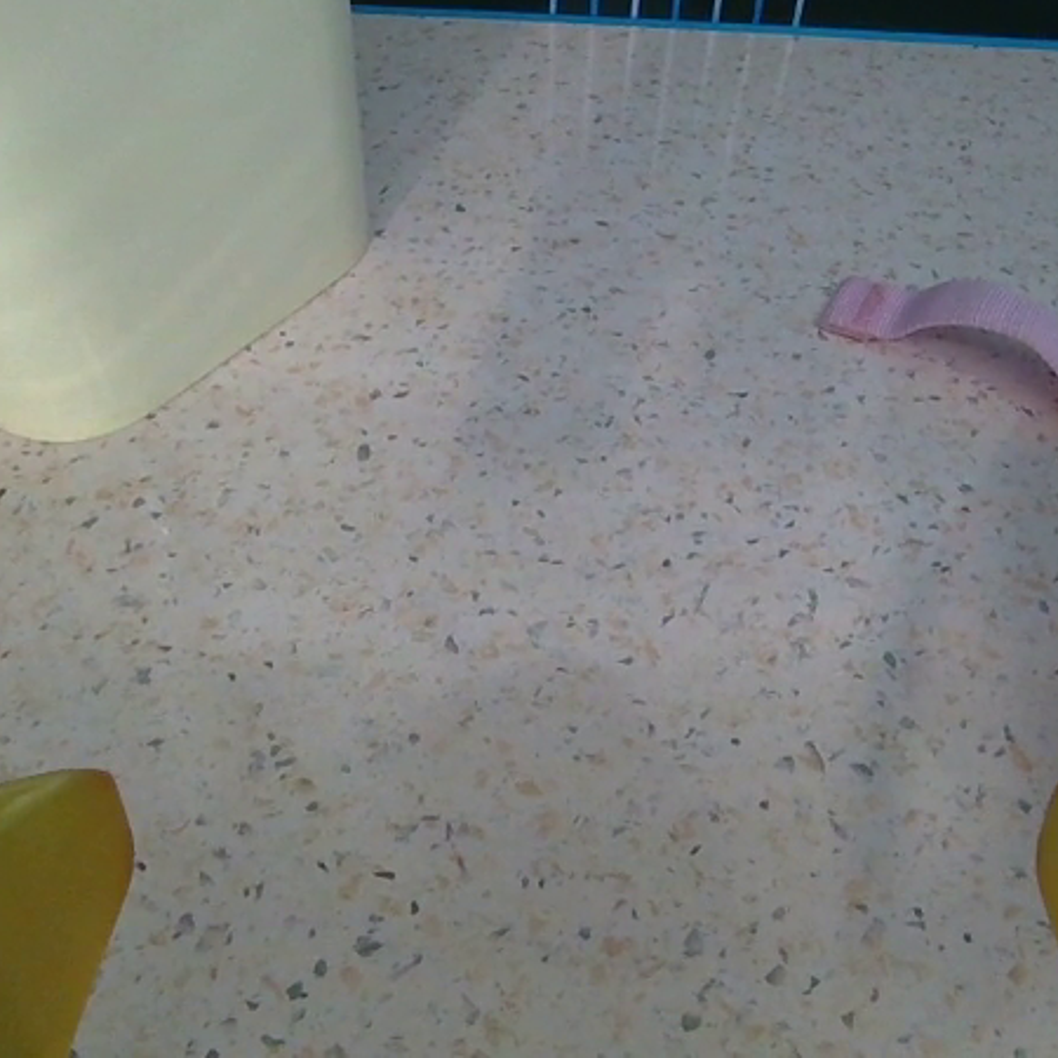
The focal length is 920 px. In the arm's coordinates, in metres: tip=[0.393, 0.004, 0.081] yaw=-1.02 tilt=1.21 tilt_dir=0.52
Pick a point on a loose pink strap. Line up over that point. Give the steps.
Loose pink strap: at (1052, 344)
Going straight down, the gripper lands at: (551, 1000)
Offset right in the picture ≈ 0.125 m
Offset up in the picture ≈ 0.151 m
Picture right, in the arm's axes = (cos(yaw), sin(yaw)) = (cos(-1.02), sin(-1.02)) = (0.523, -0.852)
Picture up, in the arm's axes = (-sin(yaw), cos(yaw)) = (0.852, 0.523)
Move = offset right × picture right + offset up × picture up = 0.125 × (0.523, -0.852) + 0.151 × (0.852, 0.523) = (0.194, -0.028) m
New position = tip + move = (0.393, 0.004) + (0.194, -0.028) = (0.587, -0.024) m
Distance to move = √(0.194² + (-0.028)²) = 0.196 m
Already lined up (within 0.02 m)? 0.196 ≥ 0.02, so no
